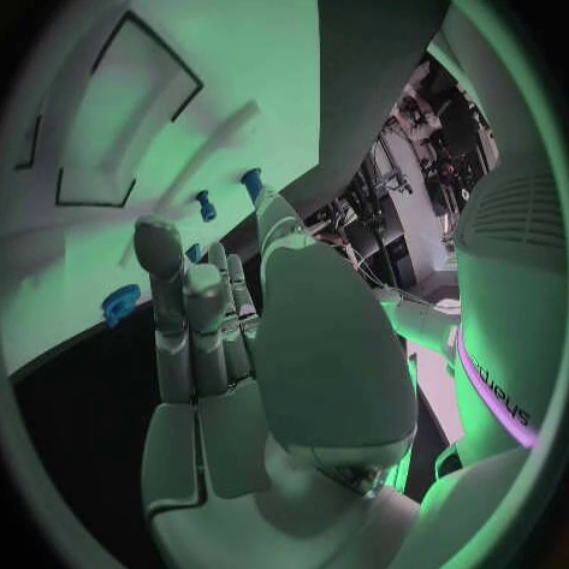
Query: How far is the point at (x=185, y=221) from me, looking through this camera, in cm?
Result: The point at (x=185, y=221) sits about 14 cm away.
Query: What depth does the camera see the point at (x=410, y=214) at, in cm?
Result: It's about 221 cm away.
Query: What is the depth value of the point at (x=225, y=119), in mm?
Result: 77 mm, roughly.
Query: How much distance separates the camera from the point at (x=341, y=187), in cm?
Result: The point at (x=341, y=187) sits about 47 cm away.
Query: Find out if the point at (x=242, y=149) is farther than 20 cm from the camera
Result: no
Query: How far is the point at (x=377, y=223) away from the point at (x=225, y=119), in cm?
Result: My estimate is 63 cm.
